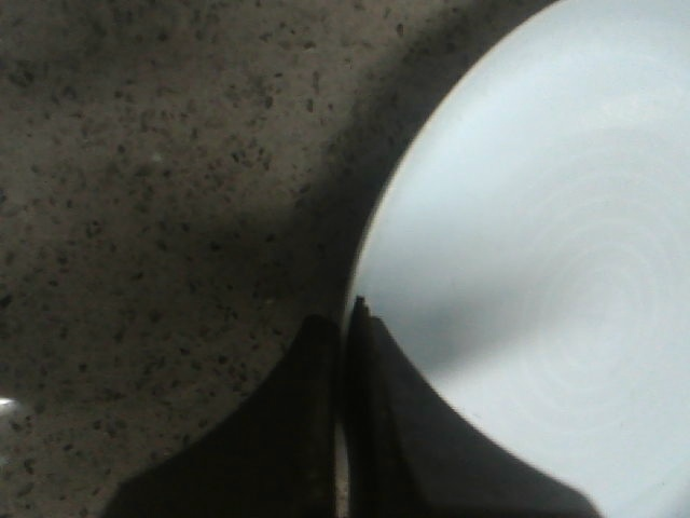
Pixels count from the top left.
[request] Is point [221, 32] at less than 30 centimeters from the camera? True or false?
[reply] true
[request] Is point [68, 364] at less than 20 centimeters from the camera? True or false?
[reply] true
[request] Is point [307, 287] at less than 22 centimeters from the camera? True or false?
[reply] true
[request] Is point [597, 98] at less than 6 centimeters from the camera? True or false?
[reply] false
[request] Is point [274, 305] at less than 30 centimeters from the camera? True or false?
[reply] true
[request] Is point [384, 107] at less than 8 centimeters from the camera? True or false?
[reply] false
